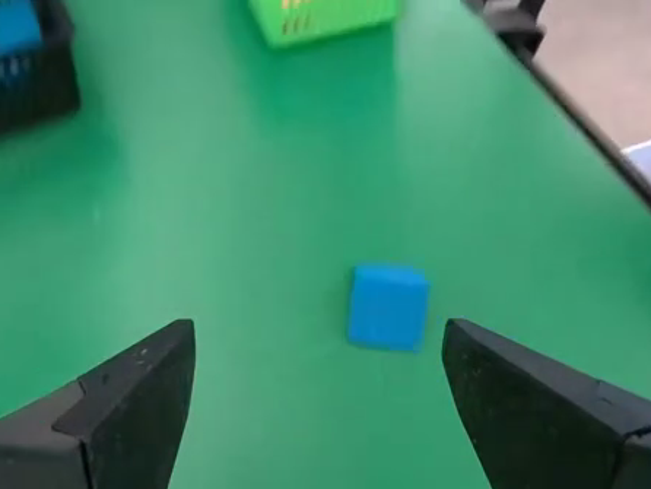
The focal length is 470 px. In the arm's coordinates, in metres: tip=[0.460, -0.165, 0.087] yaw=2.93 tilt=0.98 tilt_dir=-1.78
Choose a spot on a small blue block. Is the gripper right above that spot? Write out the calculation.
Small blue block: pixel (391, 286)
Where the gripper would land: (304, 452)
Error right in the image ≈ 0.037 m
Error up in the image ≈ 0.061 m
Image right, in the arm's axes = (cos(yaw), sin(yaw)) = (cos(2.93), sin(2.93)) = (-0.978, 0.210)
Image up, in the arm's axes = (-sin(yaw), cos(yaw)) = (-0.210, -0.978)
Move = error right * image right + error up * image up = 0.037 * (-0.978, 0.210) + 0.061 * (-0.210, -0.978) = (-0.049, -0.052) m
Goal = tip + move = (0.460, -0.165) + (-0.049, -0.052) = (0.411, -0.217) m
Distance to move = sqrt((-0.049)^2 + (-0.052)^2) = 0.071 m
Lined up (within 0.02 m)? 0.071 >= 0.02, so no
